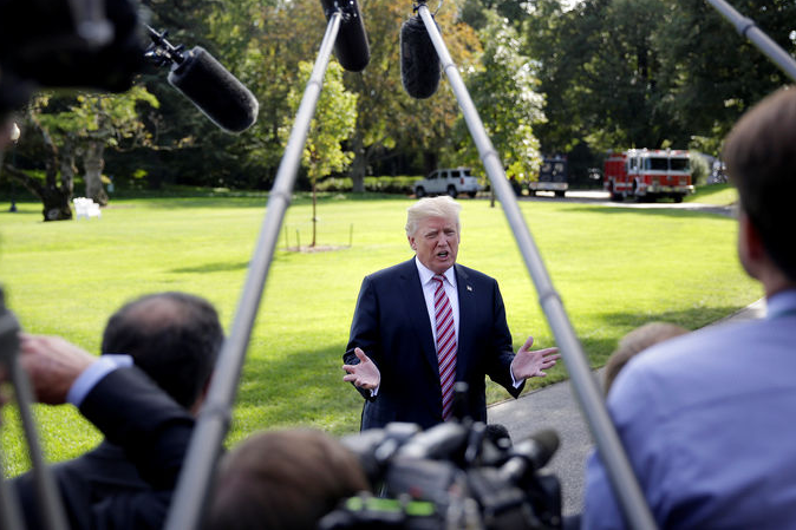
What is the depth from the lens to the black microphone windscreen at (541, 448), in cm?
143.7
